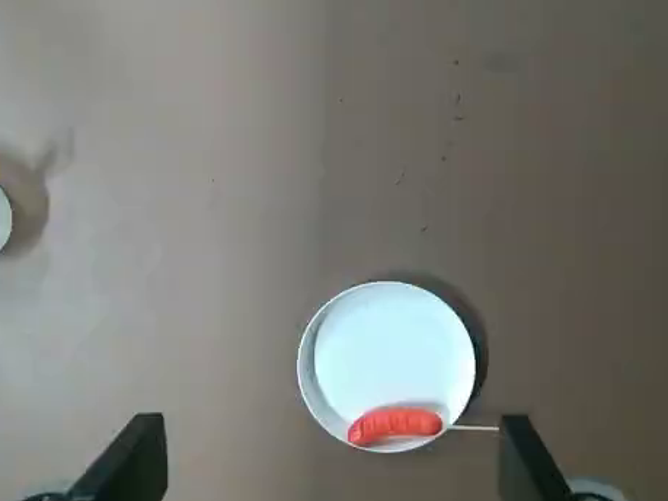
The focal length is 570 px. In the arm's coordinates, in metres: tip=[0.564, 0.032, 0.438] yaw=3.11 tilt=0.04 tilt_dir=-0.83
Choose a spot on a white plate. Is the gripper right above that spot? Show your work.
White plate: pixel (386, 344)
Going straight down, the gripper lands at: (372, 239)
Error right in the image ≈ 0.014 m
Error up in the image ≈ -0.111 m
Image right, in the arm's axes = (cos(yaw), sin(yaw)) = (cos(3.11), sin(3.11)) = (-1.000, 0.032)
Image up, in the arm's axes = (-sin(yaw), cos(yaw)) = (-0.032, -1.000)
Move = error right × image right + error up × image up = 0.014 × (-1.000, 0.032) + (-0.111) × (-0.032, -1.000) = (-0.010, 0.111) m
New position = tip + move = (0.564, 0.032) + (-0.010, 0.111) = (0.554, 0.143) m
Length of the move = √((-0.010)² + 0.111²) = 0.111 m
Lined up (within 0.02 m)? 0.111 ≥ 0.02, so no
